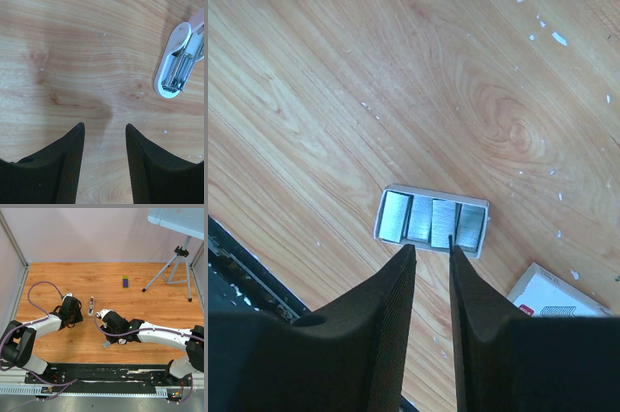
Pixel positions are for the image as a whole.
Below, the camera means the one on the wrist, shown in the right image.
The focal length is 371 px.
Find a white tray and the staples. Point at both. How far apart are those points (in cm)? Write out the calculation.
White tray: pixel (438, 195), depth ≈ 19.8 cm
Staples: pixel (418, 219), depth ≈ 19.8 cm
Difference across the image ≈ 1.7 cm
Depth difference = 19.8 − 19.8 = 0.0 cm
Straight-line distance = √(difference across the image² + depth difference²) = √(1.7² + 0.0²) = 1.7 cm
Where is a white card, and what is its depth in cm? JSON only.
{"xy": [553, 296], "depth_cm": 19.6}
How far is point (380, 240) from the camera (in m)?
0.201
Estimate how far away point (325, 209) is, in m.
0.214
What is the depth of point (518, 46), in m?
0.182
